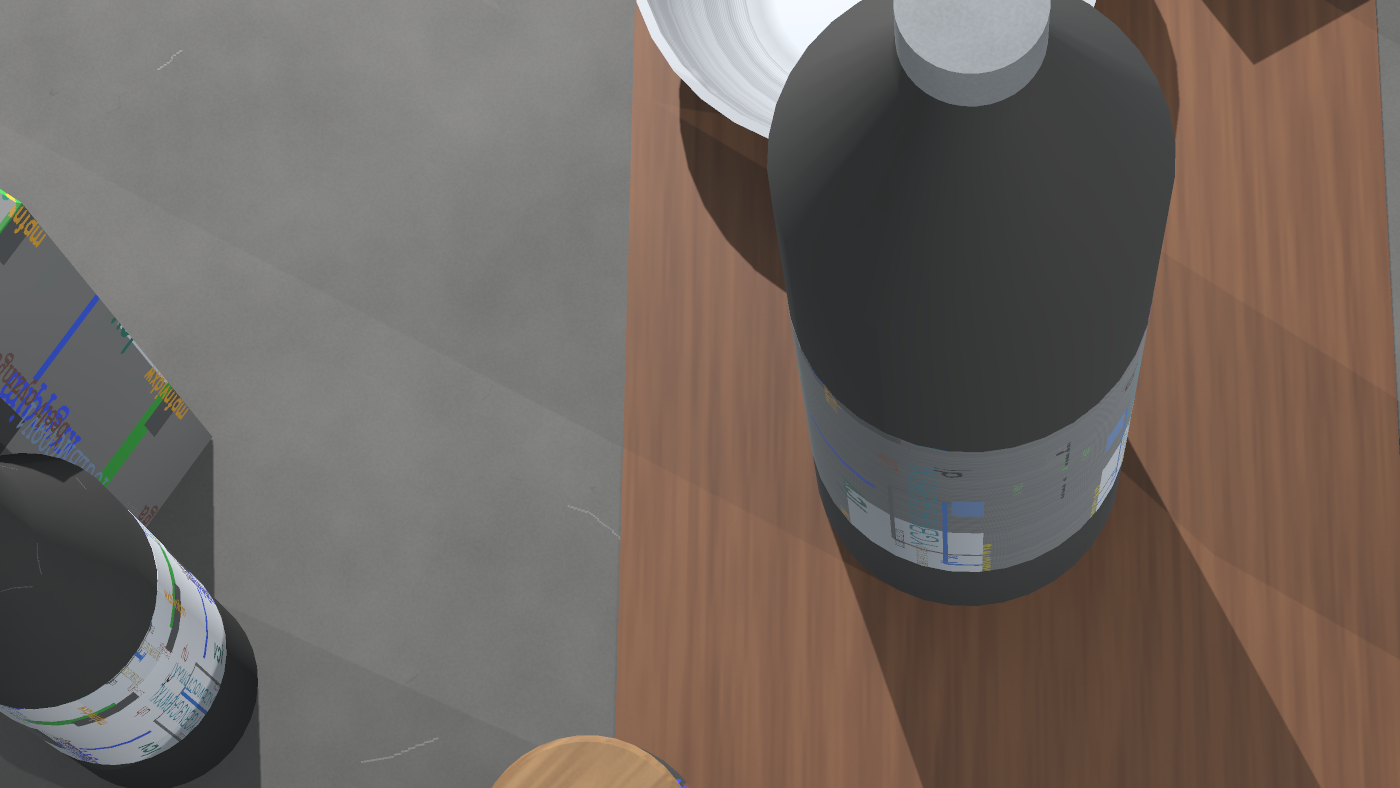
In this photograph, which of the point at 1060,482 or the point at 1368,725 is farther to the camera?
the point at 1368,725

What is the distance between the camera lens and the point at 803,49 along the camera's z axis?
0.91 m

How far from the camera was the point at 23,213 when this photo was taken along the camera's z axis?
0.72 m

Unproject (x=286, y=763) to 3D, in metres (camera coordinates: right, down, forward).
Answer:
(-0.118, 0.106, 0.864)

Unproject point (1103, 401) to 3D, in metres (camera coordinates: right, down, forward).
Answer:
(0.096, 0.002, 0.718)

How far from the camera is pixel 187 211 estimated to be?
91.8 cm

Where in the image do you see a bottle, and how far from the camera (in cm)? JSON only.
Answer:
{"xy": [970, 280], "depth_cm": 62.6}

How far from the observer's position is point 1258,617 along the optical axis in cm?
85.3

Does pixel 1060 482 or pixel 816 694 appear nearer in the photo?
pixel 1060 482

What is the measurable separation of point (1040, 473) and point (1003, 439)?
0.04m

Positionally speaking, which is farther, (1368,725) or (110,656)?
(1368,725)

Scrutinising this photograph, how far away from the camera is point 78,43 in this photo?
0.94 m

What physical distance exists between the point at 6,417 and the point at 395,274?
16.8 centimetres

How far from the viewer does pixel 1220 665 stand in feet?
2.79

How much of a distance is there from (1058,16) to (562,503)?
1.002 ft

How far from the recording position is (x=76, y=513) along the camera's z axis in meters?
0.72

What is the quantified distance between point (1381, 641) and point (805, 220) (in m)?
0.29

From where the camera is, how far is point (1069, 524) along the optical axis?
0.81m
